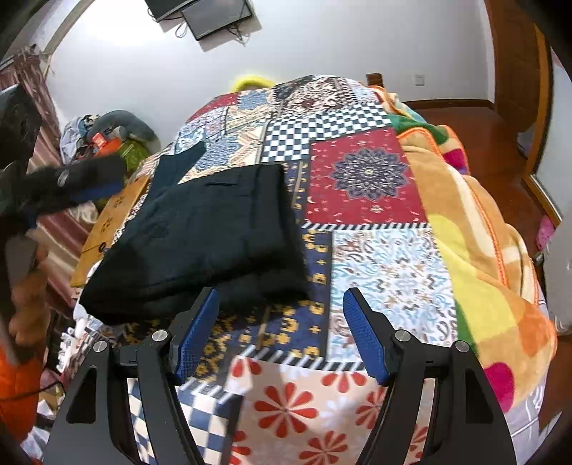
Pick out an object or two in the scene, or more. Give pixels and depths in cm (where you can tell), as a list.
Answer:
- patchwork bedspread (372, 186): 28.8 cm
- wooden lap table (107, 229): 66.7 cm
- dark teal garment (179, 165): 58.8 cm
- black pants (211, 236)
- orange-yellow blanket (476, 229)

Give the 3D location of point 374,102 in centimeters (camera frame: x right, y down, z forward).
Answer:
(20.3, -28.7, 37.7)

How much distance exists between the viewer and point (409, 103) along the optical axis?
129.5cm

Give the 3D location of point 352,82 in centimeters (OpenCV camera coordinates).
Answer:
(19.8, -42.0, 46.7)

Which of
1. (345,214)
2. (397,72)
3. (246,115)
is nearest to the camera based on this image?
(345,214)

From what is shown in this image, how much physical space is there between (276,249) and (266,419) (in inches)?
4.96

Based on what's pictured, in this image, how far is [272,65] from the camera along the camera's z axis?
1.159m

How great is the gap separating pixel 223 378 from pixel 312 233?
0.180 m

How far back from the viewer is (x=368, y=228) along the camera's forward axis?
247 mm

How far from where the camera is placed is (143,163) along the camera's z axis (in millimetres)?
1044

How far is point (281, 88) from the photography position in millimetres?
635

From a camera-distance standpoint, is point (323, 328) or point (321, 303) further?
point (321, 303)

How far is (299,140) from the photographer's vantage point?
399mm

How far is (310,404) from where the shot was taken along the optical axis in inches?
4.63

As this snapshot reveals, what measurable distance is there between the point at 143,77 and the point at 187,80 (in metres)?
0.379

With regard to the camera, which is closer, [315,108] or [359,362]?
[359,362]

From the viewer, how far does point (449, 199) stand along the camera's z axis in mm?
227
